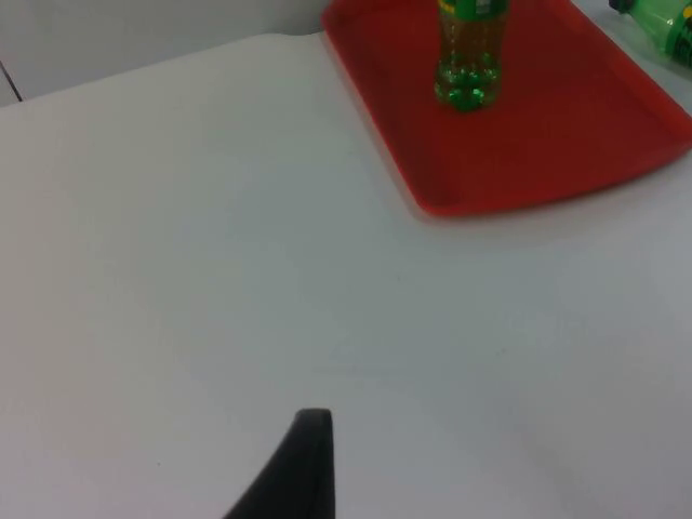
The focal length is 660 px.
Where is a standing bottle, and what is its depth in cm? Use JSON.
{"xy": [469, 53], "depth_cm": 58.2}
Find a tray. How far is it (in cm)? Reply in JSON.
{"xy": [562, 141], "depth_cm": 58.9}
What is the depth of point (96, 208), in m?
0.579
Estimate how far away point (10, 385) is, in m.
0.468
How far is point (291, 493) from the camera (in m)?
0.085
